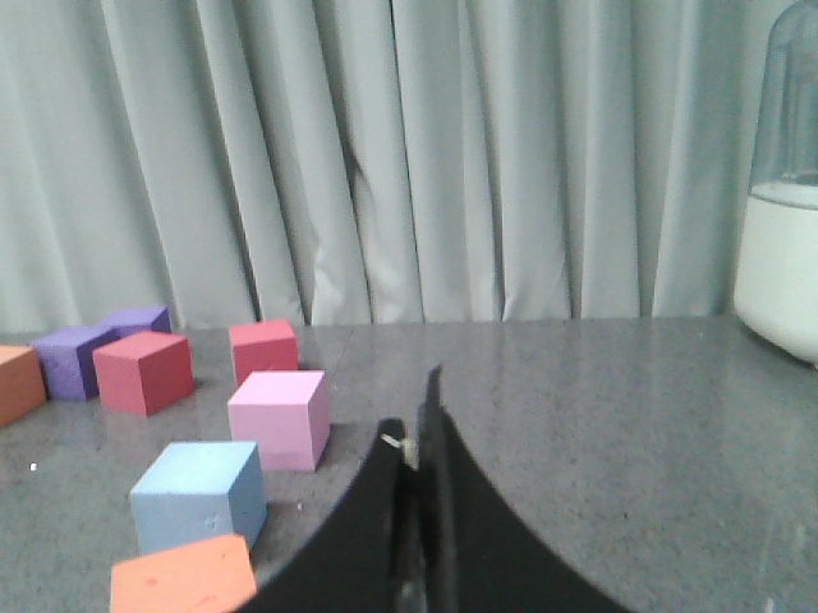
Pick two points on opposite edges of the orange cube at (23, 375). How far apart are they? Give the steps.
True size ≈ 6.4 cm
Edge pixels: (23, 346), (23, 414)
Size in pixels = 414 - 346 = 68 px
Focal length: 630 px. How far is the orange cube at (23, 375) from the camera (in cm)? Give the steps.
Distance = focal length × true size / size in pixels = 630 × 6.4 / 68 = 59.3 cm
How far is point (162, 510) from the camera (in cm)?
37.9
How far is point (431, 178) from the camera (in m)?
0.773
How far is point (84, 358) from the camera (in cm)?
62.8
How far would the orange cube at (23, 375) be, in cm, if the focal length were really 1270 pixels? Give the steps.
Distance = focal length × true size / size in pixels = 1270 × 6.4 / 68 = 119.5 cm
